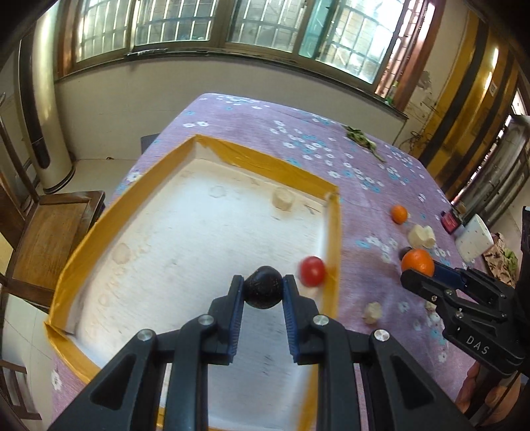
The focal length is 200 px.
Determine the physical width of the red fruit located at (312, 271).
Answer:
About 2.9 cm.
What's the distance from my viewpoint to the yellow-rimmed tray located at (109, 212)?
Answer:
About 15.8 cm.
Estimate the camera's range to the pale round slice located at (282, 199).
Answer:
About 26.6 cm.
In terms of distance to the camera, which is greater: the dark round fruit located at (262, 289) or the red fruit located at (312, 271)?
Answer:
The red fruit.
